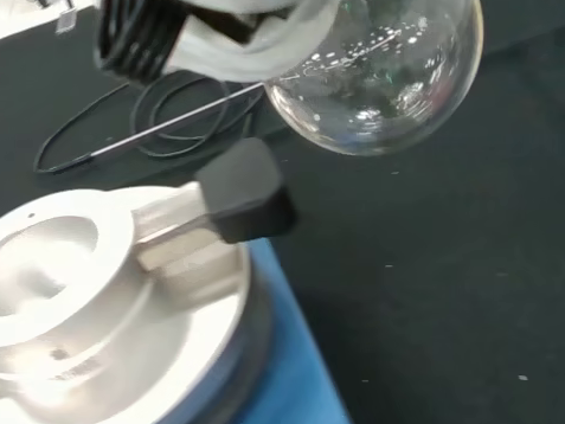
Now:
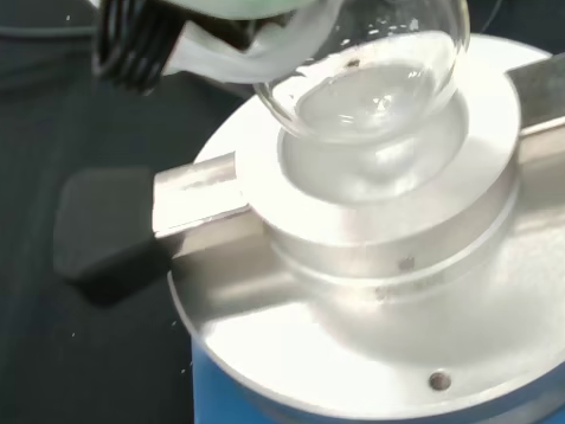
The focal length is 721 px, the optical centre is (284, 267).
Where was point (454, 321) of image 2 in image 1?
[105, 392]
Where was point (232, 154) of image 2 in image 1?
out of view
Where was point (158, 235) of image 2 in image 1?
out of view
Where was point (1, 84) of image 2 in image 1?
out of view
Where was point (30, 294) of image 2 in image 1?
out of view
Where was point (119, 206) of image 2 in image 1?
out of view
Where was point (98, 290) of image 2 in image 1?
out of view
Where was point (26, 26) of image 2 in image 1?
out of view
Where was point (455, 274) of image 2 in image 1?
[106, 356]
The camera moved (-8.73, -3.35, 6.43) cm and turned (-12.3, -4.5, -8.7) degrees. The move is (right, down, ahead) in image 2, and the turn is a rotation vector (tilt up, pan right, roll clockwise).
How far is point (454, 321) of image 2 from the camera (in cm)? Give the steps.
In image 1: (105, 392)
Lens distortion: small
Corrected for the turn = (105, 392) rotated by (12.3, 4.5, 8.7) degrees = (161, 212)
Shift in x = 161 − 454 = -293 px
Pixels from centre = 161 − 284 = -123 px
Depth = (focal length × move right − pixels from centre × move ahead) ÷ shift = (721 × (-8.73) − (-123) × 6.43) ÷ (-293) = (-6294.33 − (-790.89)) ÷ (-293) = -5503.44 ÷ (-293) = 18.8 cm
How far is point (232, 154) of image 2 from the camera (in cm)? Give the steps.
In image 1: out of view, so can't triangulate
Depth ≈ 21.6 cm
